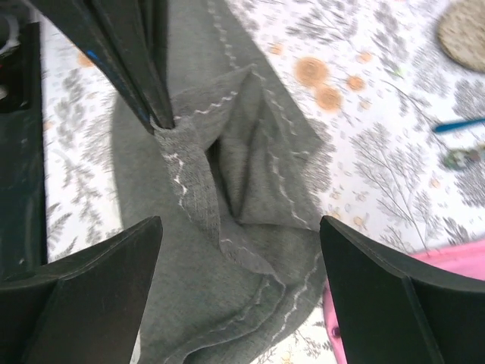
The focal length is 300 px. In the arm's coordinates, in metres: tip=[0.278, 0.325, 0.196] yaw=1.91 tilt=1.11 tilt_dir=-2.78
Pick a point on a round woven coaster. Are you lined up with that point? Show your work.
Round woven coaster: at (462, 24)
Where the gripper would land if lowered vertically: (248, 241)
Gap right in the picture ~ 0.257 m
Gap up in the picture ~ 0.256 m
Picture right, in the arm's axes = (cos(yaw), sin(yaw)) = (cos(1.91), sin(1.91)) = (-0.333, 0.943)
Picture up, in the arm's axes = (-sin(yaw), cos(yaw)) = (-0.943, -0.333)
Move = gap right * picture right + gap up * picture up = 0.257 * (-0.333, 0.943) + 0.256 * (-0.943, -0.333) = (-0.327, 0.157) m
Target = tip + move = (0.278, 0.325) + (-0.327, 0.157) = (-0.049, 0.482) m
Distance to move = sqrt((-0.327)**2 + 0.157**2) = 0.363 m
Lined up (within 0.02 m)? 0.363 >= 0.02, so no
